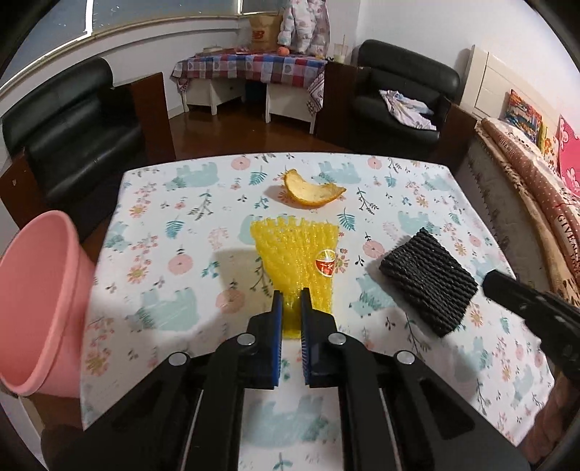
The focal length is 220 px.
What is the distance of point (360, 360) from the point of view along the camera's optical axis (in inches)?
2.62

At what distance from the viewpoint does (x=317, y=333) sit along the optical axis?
0.277 ft

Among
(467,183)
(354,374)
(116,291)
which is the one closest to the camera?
(354,374)

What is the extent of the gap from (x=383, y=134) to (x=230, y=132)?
1011mm

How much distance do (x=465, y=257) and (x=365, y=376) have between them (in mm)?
248

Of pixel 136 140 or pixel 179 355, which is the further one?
pixel 136 140

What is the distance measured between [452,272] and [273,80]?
1.504m

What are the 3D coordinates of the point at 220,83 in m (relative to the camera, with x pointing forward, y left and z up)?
(1.459, 0.585, 1.294)

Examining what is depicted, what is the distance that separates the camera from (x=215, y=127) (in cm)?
144.8

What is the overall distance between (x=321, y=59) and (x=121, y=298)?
1.559m

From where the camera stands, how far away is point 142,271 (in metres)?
0.169

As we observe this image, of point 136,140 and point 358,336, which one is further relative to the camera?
point 136,140

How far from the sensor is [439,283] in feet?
0.579

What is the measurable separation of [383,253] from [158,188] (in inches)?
10.37

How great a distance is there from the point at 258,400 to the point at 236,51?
2039 millimetres

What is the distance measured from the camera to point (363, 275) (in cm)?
19.1

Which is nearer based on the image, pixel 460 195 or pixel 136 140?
pixel 460 195

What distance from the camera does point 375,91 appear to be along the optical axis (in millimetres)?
1217

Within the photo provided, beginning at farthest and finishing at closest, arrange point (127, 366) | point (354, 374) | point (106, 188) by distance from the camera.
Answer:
point (106, 188) → point (127, 366) → point (354, 374)

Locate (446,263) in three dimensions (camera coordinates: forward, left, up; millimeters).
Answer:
(186, -157, -26)

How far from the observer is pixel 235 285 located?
0.175m

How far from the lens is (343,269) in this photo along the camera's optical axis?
194 millimetres

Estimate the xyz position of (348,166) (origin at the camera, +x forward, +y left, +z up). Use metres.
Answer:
(0.285, -0.079, 0.098)
